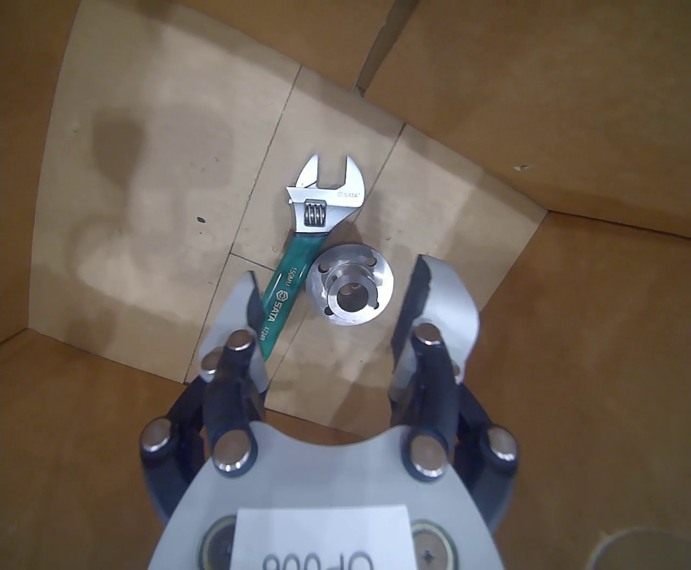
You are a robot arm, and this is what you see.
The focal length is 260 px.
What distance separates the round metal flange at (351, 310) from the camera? 15.8 centimetres.
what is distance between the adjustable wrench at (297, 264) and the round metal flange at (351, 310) 4.3 centimetres.
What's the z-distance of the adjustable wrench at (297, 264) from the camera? 15.6 centimetres.
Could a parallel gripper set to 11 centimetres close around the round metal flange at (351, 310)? Yep.
